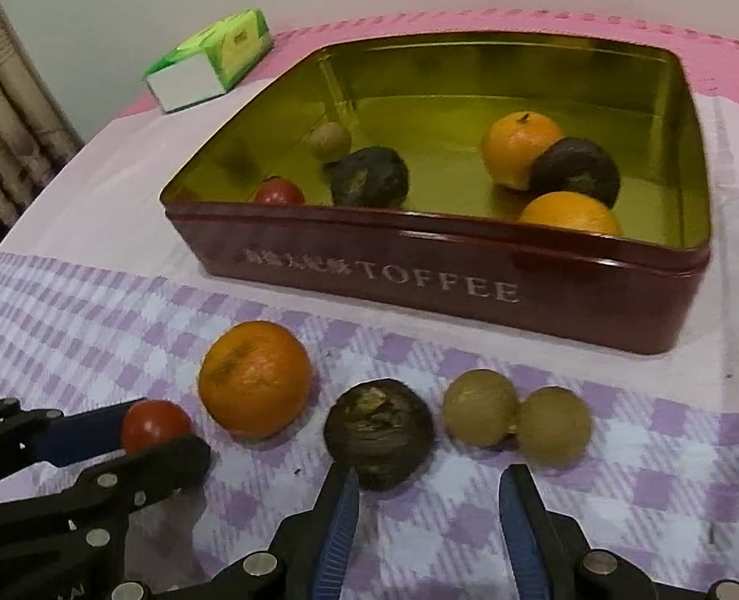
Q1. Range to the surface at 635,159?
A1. 20.4 cm

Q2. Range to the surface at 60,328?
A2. 26.2 cm

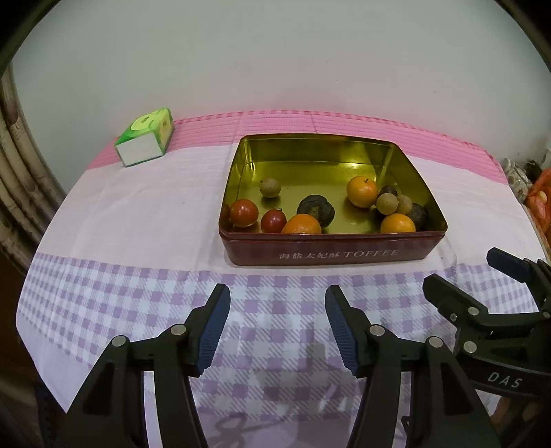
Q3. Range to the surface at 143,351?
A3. 6.2 cm

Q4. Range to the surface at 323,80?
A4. 37.5 cm

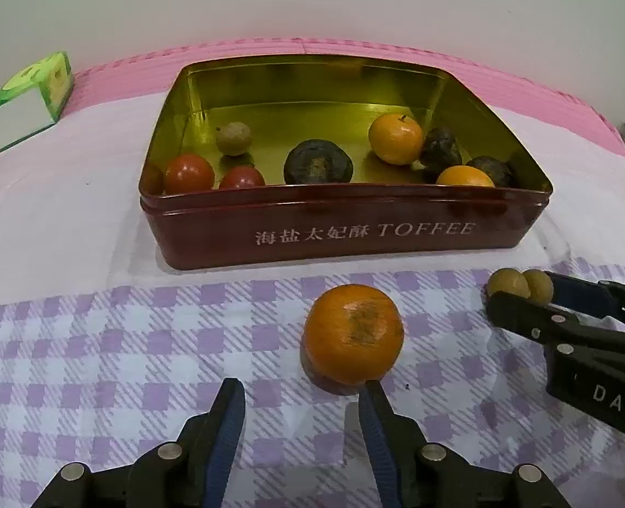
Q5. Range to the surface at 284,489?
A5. 10.9 cm

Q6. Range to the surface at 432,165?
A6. 21.8 cm

